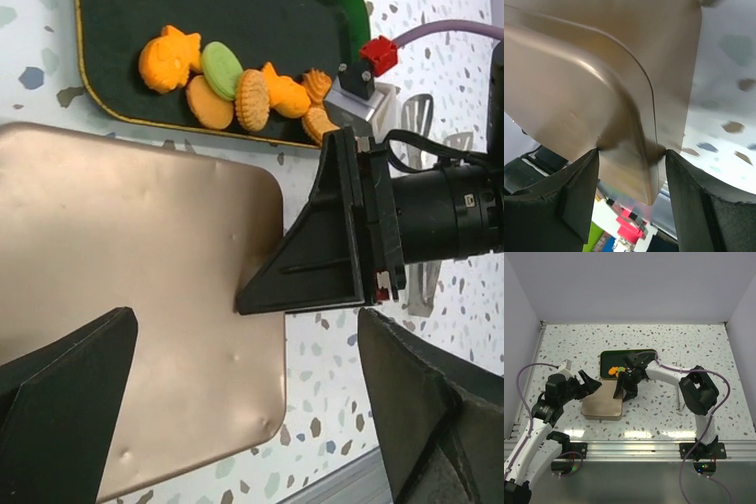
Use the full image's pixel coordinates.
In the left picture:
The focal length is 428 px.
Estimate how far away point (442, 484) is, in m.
0.079
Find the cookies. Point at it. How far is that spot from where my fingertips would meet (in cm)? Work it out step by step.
Where the fingertips would meet: pixel (244, 315), depth ≈ 14.8 cm
Cookies: pixel (240, 83), depth ≈ 33.0 cm
Ahead = object depth - fingertip depth = 33.0 - 14.8 = 18.2 cm
Right of the fingertips ≈ -1.4 cm
Down from the fingertips ≈ -15.0 cm
Distance = √(ahead² + right² + down²) = √(18.2² + (-1.4)² + (-15.0)²) = 23.6 cm
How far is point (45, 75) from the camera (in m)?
0.260
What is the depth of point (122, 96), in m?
0.290
